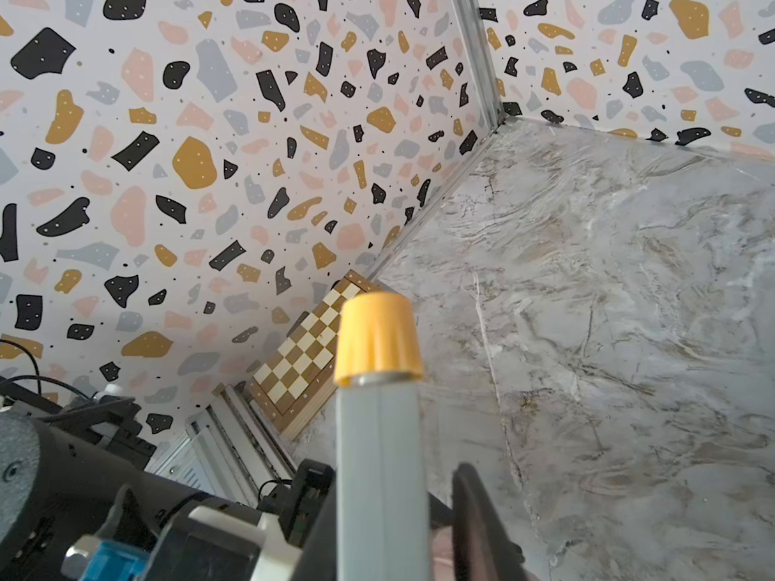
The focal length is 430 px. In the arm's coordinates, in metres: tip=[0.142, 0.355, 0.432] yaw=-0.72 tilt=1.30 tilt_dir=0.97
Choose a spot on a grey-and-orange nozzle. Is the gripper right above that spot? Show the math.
Grey-and-orange nozzle: at (379, 462)
Going straight down, the gripper lands at: (410, 490)
Error right in the image ~ 0.009 m, after correcting for the viewing angle (in raw pixels, the point is left of the landing spot)
Error up in the image ~ -0.007 m, after correcting for the viewing angle (in raw pixels, the point is above the landing spot)
Image right, in the arm's axes = (cos(yaw), sin(yaw)) = (cos(-0.72), sin(-0.72)) = (0.752, -0.659)
Image up, in the arm's axes = (-sin(yaw), cos(yaw)) = (0.659, 0.752)
Move = error right * image right + error up * image up = 0.009 * (0.752, -0.659) + (-0.007) * (0.659, 0.752) = (0.002, -0.011) m
Goal = tip + move = (0.142, 0.355) + (0.002, -0.011) = (0.144, 0.344) m
Distance to move = sqrt(0.002**2 + (-0.011)**2) = 0.011 m
Lined up (within 0.02 m)? 0.011 < 0.02, so yes
